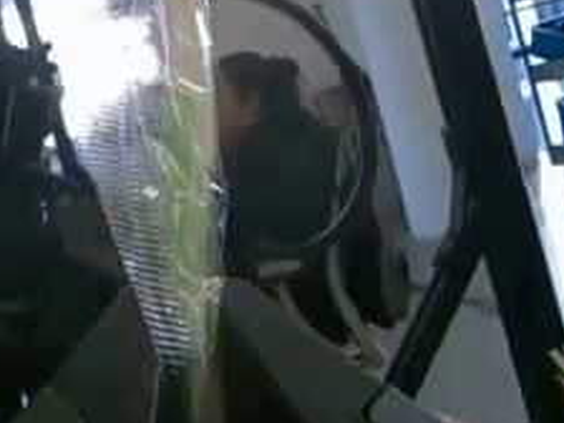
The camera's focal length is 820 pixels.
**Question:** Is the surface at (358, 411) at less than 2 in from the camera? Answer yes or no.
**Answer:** No.

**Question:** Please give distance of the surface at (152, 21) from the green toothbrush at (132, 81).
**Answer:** 0.3 in.

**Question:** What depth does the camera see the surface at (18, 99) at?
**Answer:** 8.8 in.

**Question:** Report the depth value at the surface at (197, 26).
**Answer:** 4.2 in.

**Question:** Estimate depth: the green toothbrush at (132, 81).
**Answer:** 4.1 in.

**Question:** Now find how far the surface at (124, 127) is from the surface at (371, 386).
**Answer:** 1.8 in.

